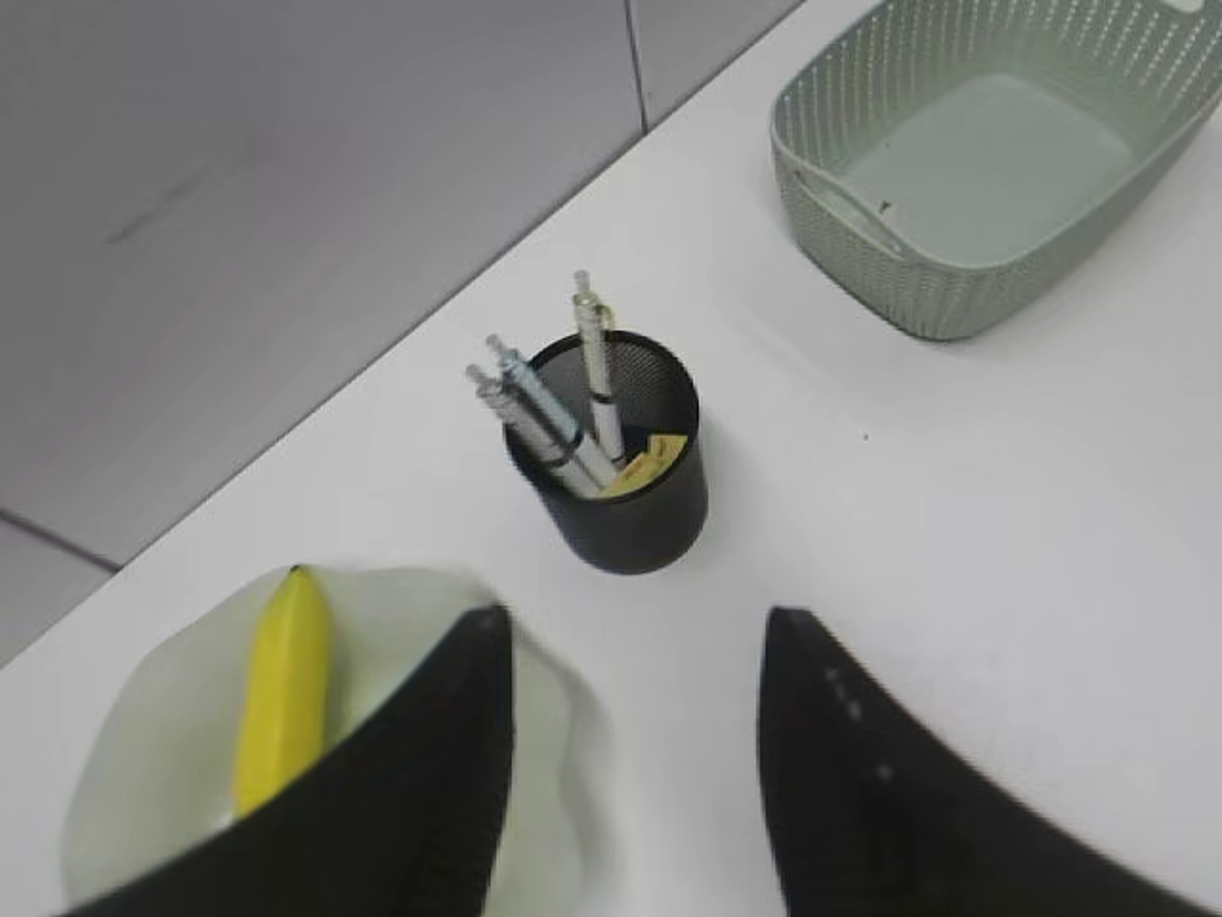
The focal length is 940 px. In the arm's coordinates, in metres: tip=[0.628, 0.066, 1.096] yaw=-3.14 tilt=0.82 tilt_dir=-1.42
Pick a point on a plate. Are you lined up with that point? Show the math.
Plate: pixel (155, 767)
Where the gripper would land, going straight down: (730, 810)
Error right in the picture: about -0.250 m
Error up in the picture: about 0.016 m
Picture right, in the arm's axes = (cos(yaw), sin(yaw)) = (cos(-3.14), sin(-3.14)) = (-1.000, -0.002)
Picture up, in the arm's axes = (-sin(yaw), cos(yaw)) = (0.002, -1.000)
Move = error right * picture right + error up * picture up = -0.250 * (-1.000, -0.002) + 0.016 * (0.002, -1.000) = (0.250, -0.015) m
Goal = tip + move = (0.628, 0.066) + (0.250, -0.015) = (0.878, 0.051) m
Distance to move = sqrt(0.250^2 + (-0.015)^2) = 0.250 m
Lined up (within 0.02 m)? 0.250 >= 0.02, so no
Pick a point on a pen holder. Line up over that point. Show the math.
Pen holder: pixel (615, 469)
Where the gripper would land, going straight down: (730, 810)
Error right in the picture: about -0.042 m
Error up in the picture: about 0.135 m
Picture right, in the arm's axes = (cos(yaw), sin(yaw)) = (cos(-3.14), sin(-3.14)) = (-1.000, -0.002)
Picture up, in the arm's axes = (-sin(yaw), cos(yaw)) = (0.002, -1.000)
Move = error right * picture right + error up * picture up = -0.042 * (-1.000, -0.002) + 0.135 * (0.002, -1.000) = (0.042, -0.135) m
Goal = tip + move = (0.628, 0.066) + (0.042, -0.135) = (0.670, -0.069) m
Distance to move = sqrt(0.042^2 + (-0.135)^2) = 0.141 m
Lined up already (within 0.02 m)? 0.141 >= 0.02, so no
